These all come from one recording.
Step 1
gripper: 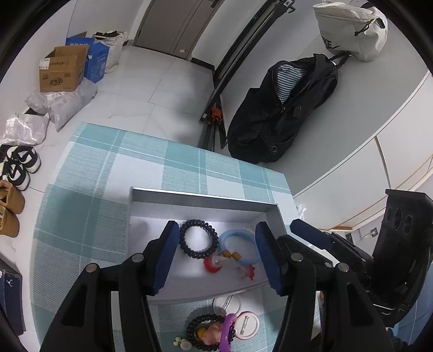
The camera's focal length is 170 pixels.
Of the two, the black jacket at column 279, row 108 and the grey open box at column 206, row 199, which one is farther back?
The black jacket.
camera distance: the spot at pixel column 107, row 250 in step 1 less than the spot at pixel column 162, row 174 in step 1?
Yes.
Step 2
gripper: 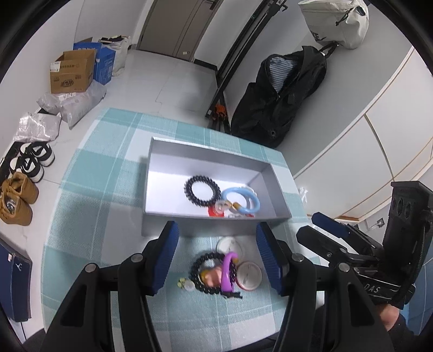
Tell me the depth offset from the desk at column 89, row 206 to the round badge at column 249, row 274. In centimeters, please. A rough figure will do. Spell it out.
Four centimetres.
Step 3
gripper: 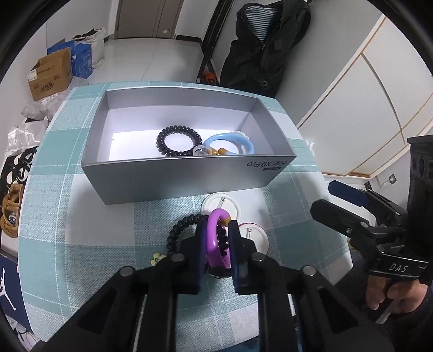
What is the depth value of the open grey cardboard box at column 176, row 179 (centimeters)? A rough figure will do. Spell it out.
Thirteen centimetres.
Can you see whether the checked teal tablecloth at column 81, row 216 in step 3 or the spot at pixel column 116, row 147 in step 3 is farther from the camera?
The spot at pixel column 116, row 147 in step 3.
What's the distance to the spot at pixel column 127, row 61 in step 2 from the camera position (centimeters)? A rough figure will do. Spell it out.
One hundred twenty-five centimetres.
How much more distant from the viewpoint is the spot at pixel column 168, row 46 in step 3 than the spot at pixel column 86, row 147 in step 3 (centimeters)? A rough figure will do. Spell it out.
One hundred twenty-eight centimetres.
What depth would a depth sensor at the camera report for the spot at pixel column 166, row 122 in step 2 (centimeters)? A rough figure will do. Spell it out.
Thirty centimetres.
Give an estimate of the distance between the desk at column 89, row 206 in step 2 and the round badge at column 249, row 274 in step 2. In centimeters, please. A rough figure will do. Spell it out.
Twenty-two centimetres.
